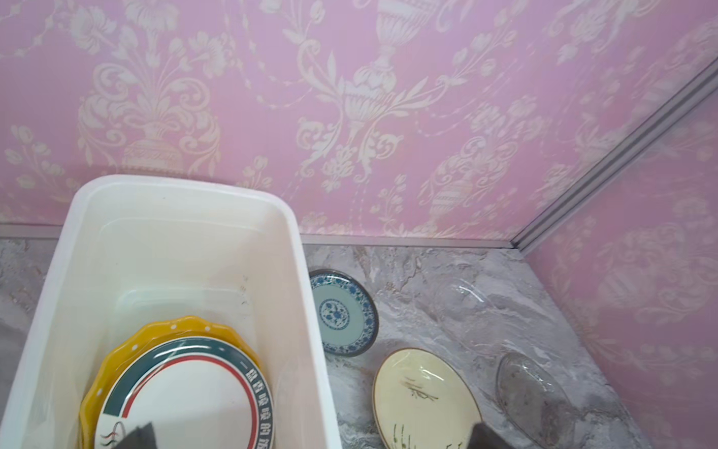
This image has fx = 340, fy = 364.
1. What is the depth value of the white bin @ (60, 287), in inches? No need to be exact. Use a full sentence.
From the lens, the white bin @ (60, 287) is about 10 inches away.
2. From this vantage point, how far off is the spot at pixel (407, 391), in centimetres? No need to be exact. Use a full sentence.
The spot at pixel (407, 391) sits 53 centimetres from the camera.
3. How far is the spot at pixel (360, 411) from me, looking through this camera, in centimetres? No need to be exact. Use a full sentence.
The range from the camera to the spot at pixel (360, 411) is 48 centimetres.
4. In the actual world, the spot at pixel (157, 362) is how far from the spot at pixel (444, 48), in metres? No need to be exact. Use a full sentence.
The estimated distance from the spot at pixel (444, 48) to the spot at pixel (157, 362) is 0.51 metres.
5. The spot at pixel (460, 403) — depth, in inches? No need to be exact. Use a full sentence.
The camera is separated from the spot at pixel (460, 403) by 21 inches.
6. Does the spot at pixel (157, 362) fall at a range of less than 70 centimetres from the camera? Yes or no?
yes
